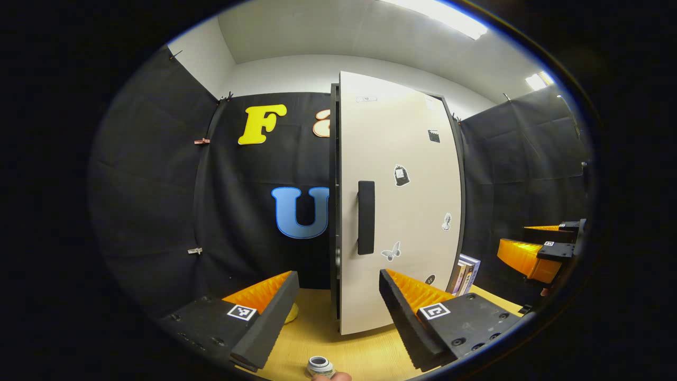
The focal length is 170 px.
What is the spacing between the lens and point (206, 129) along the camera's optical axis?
82.7 centimetres

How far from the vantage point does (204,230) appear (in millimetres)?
766

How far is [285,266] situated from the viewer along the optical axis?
84.3 cm

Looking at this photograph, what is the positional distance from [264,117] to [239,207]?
65.2 cm

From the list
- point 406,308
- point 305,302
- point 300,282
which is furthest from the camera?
point 300,282

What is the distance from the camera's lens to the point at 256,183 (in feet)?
2.835

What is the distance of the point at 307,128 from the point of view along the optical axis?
932 millimetres

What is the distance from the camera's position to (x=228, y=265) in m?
0.783

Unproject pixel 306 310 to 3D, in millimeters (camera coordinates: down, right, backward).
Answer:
(614, -136, -593)

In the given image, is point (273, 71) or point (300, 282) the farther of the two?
point (273, 71)

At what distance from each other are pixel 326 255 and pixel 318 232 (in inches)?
6.24

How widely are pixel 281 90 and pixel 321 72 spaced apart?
0.373 m

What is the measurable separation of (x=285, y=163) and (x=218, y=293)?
1.067m

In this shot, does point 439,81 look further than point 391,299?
Yes

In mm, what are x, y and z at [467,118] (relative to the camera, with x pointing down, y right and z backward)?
(-740, 1153, -1007)

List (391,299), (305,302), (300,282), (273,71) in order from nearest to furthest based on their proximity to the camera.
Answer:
(391,299) → (305,302) → (300,282) → (273,71)

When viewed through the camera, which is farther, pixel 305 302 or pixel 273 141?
pixel 273 141

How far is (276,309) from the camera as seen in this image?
84 millimetres

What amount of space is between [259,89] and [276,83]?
0.453 feet

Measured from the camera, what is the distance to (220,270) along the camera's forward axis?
761 millimetres

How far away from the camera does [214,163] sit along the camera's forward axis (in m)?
0.834

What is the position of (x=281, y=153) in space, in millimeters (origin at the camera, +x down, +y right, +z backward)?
(-252, -306, -893)

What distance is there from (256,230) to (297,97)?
997 mm
